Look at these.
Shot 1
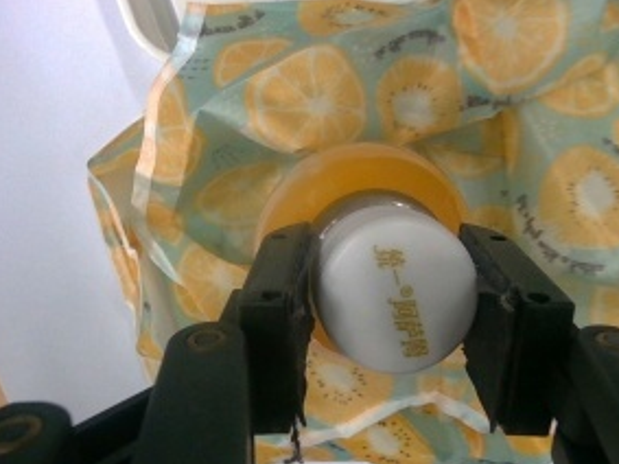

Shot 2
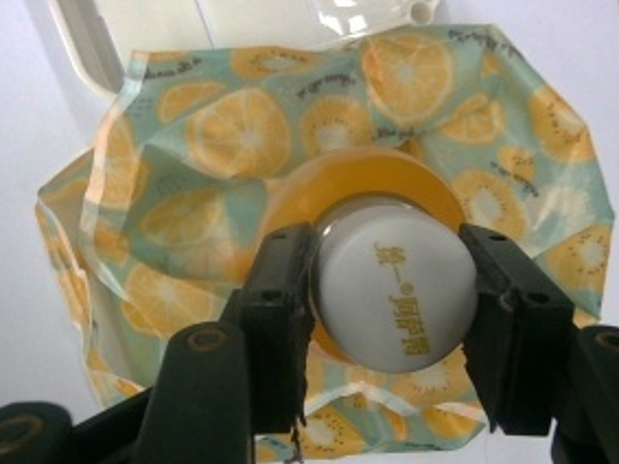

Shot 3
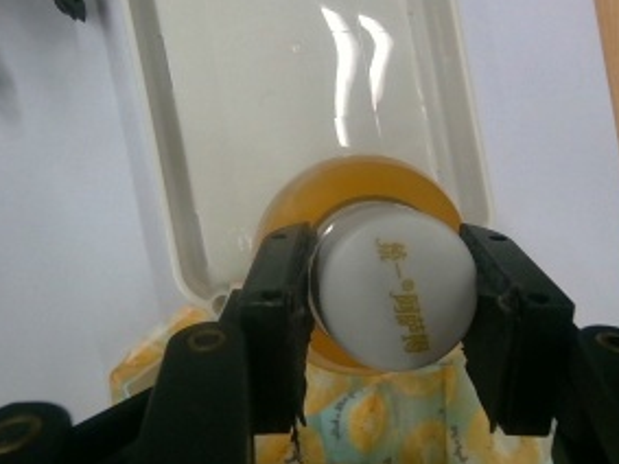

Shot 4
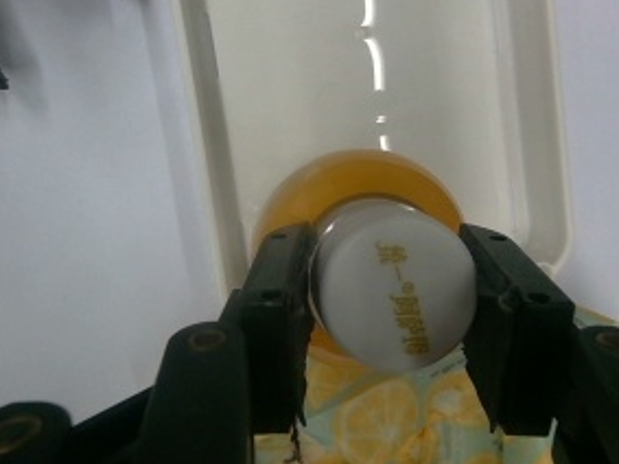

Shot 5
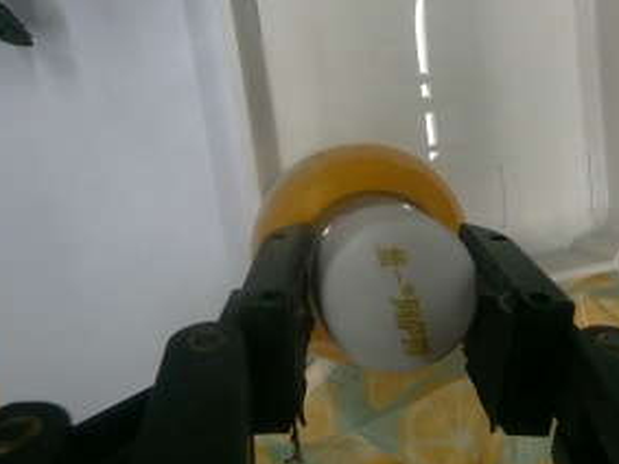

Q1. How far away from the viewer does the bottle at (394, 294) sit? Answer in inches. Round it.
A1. 3 inches.

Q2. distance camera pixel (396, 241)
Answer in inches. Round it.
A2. 3 inches.

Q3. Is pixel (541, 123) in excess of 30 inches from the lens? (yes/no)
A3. No.

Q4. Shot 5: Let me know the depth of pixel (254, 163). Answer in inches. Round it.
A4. 9 inches.

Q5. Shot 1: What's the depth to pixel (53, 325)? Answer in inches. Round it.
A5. 10 inches.

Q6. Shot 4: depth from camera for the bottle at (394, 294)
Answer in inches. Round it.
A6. 3 inches.

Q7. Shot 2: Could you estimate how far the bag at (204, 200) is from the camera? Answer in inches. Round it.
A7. 11 inches.

